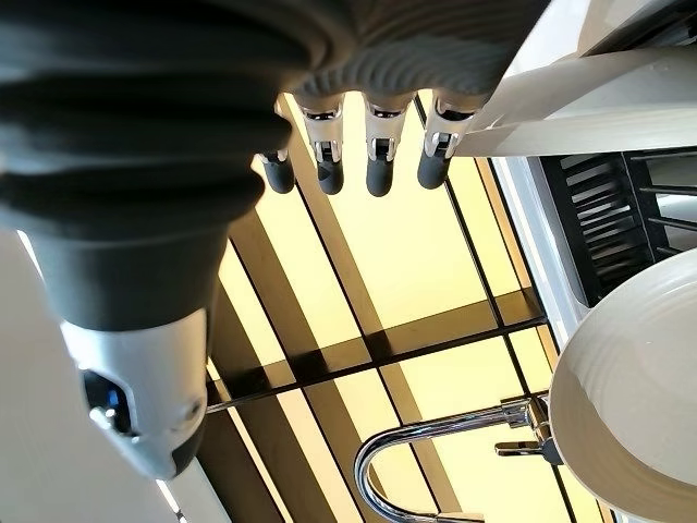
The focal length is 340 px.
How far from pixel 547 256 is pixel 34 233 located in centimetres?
55.3

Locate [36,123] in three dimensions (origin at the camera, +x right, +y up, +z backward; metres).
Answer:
(-0.037, 0.020, -0.044)

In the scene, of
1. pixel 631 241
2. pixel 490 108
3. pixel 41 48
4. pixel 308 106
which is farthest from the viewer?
pixel 631 241

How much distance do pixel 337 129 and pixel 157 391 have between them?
125 millimetres

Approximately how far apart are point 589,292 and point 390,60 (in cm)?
46.1

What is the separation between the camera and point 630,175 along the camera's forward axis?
1.194ft

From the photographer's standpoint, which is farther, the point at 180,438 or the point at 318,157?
the point at 318,157

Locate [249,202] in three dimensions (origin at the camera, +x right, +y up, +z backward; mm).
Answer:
(-15, 14, -62)

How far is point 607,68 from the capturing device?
13.0 centimetres

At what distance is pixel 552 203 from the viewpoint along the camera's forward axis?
1.358 feet

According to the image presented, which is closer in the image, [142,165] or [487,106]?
[142,165]

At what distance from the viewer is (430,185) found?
15.9 cm

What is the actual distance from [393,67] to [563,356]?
1.064 ft

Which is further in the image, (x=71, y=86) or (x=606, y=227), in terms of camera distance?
(x=606, y=227)

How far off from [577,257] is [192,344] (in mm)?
480

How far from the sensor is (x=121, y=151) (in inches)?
1.85

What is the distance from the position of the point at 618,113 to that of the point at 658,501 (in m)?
0.267

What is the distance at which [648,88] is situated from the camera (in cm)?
11.9

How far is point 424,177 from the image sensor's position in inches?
6.16

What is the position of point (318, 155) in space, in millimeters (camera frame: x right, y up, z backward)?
(-6, 60, -167)

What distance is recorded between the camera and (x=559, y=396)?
0.292 m

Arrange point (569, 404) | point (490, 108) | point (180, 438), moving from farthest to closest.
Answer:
point (569, 404), point (490, 108), point (180, 438)

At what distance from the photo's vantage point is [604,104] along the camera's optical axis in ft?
0.413
